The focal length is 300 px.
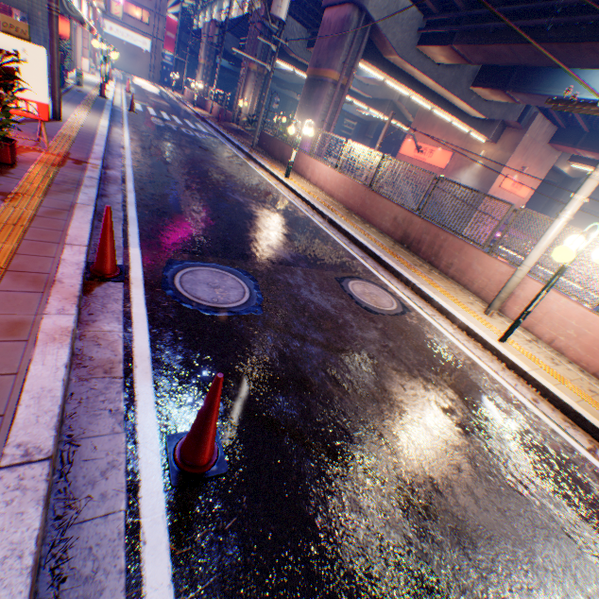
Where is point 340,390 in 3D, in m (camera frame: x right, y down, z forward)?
(0.47, 1.03, 3.42)

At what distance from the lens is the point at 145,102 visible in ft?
70.7

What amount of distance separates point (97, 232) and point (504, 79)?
76.9 feet

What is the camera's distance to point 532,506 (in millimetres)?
2968

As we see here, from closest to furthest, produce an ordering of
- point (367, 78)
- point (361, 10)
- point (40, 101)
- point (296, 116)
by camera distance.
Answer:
point (40, 101) < point (361, 10) < point (296, 116) < point (367, 78)

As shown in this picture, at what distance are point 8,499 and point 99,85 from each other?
24745 mm

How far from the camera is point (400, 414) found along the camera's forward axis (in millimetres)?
3431

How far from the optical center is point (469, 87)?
19528 millimetres

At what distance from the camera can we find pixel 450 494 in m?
2.76

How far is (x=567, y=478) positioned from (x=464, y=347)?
2.36 metres

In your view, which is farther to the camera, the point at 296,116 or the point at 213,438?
the point at 296,116

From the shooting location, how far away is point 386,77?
18530 mm

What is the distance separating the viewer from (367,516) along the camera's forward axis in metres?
2.33

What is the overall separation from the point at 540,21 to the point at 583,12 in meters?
1.24

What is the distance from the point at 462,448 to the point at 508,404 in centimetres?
166

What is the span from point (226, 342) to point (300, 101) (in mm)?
20069

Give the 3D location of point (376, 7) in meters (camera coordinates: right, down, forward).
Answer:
(3.78, -14.33, 14.81)

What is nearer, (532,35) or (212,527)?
(212,527)

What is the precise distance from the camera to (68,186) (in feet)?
16.3

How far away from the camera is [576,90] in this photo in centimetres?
1499

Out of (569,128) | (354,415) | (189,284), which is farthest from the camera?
(569,128)

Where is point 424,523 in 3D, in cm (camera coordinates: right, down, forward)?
(101, 181, 244)

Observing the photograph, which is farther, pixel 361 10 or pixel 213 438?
pixel 361 10
